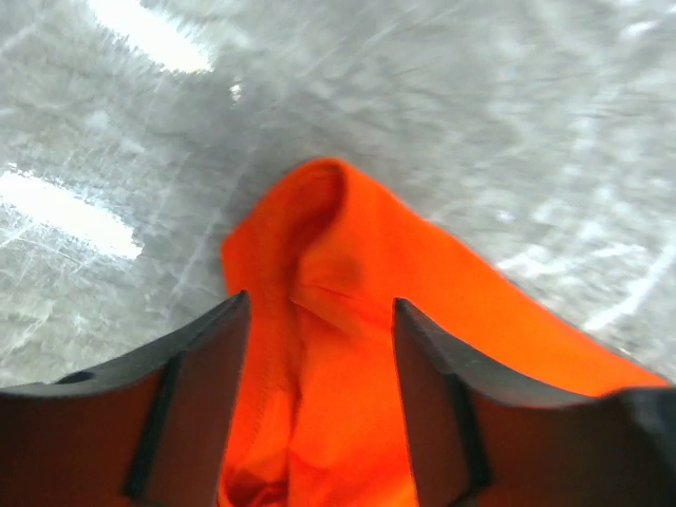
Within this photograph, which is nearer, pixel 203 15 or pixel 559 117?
pixel 203 15

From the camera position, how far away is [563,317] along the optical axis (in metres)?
0.280

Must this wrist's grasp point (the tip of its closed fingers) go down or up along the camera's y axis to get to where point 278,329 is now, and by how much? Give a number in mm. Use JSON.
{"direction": "down", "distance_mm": 20}

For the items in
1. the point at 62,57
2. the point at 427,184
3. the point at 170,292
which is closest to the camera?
the point at 62,57

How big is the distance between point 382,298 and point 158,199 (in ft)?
0.384

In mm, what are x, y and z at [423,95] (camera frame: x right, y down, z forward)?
(41, -77, 196)

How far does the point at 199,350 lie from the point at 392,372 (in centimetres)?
15.2

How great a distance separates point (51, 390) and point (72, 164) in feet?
0.422

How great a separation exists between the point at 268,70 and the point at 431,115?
81 mm

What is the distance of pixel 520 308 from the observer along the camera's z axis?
0.257 metres

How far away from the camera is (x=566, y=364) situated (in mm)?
279

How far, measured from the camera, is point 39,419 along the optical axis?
4.7 centimetres

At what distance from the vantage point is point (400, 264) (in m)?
0.215

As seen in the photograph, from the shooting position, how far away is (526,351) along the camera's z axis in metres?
0.264

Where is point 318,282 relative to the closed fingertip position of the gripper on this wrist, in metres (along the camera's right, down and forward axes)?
(-0.003, -0.005, 0.055)

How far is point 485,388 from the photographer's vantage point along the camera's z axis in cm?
7.1

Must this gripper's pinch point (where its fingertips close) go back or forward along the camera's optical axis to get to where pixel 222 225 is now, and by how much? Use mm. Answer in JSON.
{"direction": "forward", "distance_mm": 38}

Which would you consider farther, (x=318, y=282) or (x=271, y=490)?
(x=271, y=490)

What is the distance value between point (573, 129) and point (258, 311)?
0.199 m

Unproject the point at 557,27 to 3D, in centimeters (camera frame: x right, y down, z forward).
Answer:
(11.1, -11.5, 20.6)

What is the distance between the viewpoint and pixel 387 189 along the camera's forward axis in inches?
8.15

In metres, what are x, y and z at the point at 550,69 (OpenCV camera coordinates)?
(0.111, -0.097, 0.213)

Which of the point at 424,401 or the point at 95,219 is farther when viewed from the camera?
the point at 95,219

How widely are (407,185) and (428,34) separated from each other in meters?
0.069

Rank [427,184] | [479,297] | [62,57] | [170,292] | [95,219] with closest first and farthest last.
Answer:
1. [62,57]
2. [95,219]
3. [170,292]
4. [427,184]
5. [479,297]

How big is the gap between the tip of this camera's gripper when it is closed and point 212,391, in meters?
0.053

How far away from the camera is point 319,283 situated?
20.5 cm
